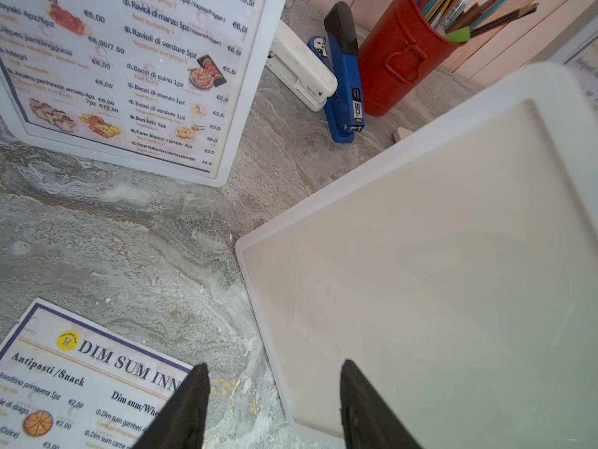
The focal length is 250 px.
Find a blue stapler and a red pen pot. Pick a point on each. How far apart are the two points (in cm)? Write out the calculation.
Blue stapler: pixel (336, 49), depth ≈ 30.7 cm
Red pen pot: pixel (403, 50), depth ≈ 28.0 cm
Difference in the image plane ≈ 7.1 cm
Depth difference = 30.7 - 28.0 = 2.7 cm
Distance = √(difference in the image plane² + depth difference²) = √(7.1² + 2.7²) = 7.6 cm
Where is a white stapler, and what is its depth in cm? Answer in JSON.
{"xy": [293, 64], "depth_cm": 29.2}
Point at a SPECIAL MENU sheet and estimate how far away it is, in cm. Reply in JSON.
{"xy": [124, 73], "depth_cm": 16.1}
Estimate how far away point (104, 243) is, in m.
0.20
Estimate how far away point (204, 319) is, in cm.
21.9
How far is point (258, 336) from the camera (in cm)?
23.5
